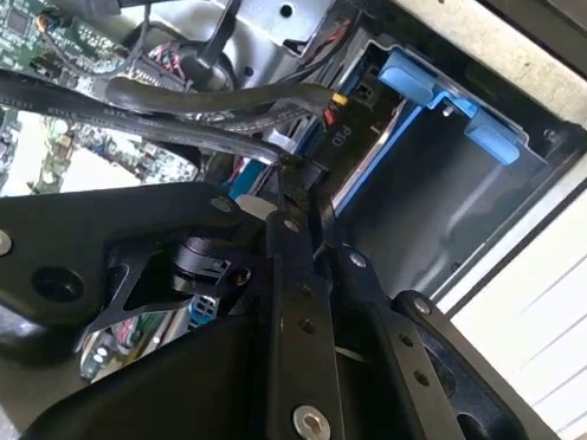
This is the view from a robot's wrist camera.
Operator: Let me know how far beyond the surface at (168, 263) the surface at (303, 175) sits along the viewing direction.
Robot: Approx. 1.9 in.
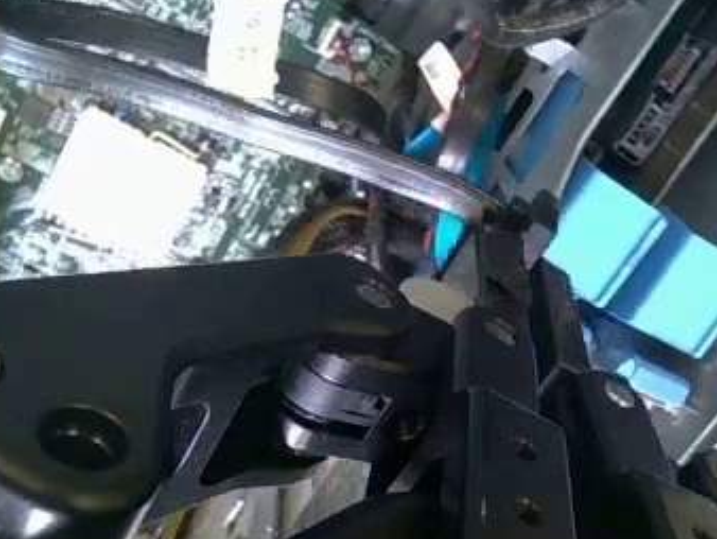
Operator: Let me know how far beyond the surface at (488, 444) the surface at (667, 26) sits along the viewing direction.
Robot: Approx. 3.6 in.
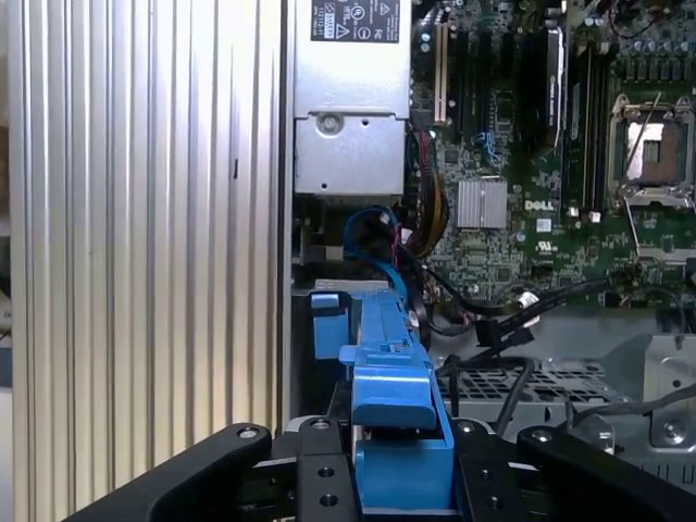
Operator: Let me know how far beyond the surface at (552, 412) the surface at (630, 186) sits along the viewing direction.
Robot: Approx. 2.6 in.
